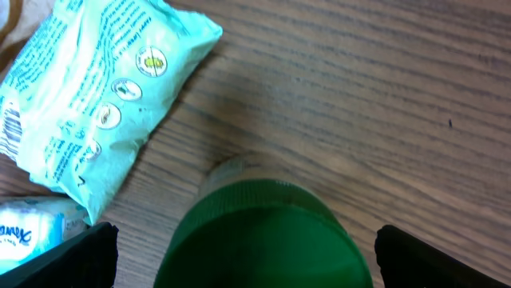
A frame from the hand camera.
Q1. Tell me where the green-capped bottle is, measured from the fingertips: x, y, z in m, camera axes x right, y up, z backward.
A1. (0.003, 0.010, 0.025)

